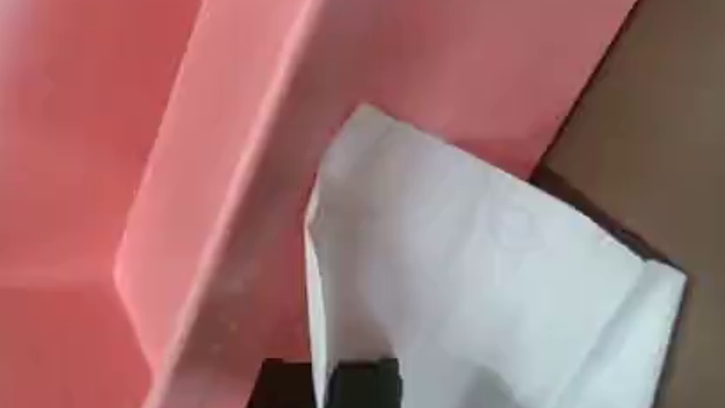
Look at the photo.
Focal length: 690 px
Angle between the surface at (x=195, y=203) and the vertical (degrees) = 90
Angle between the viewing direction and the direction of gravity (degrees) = 49
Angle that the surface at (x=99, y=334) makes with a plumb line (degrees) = 4
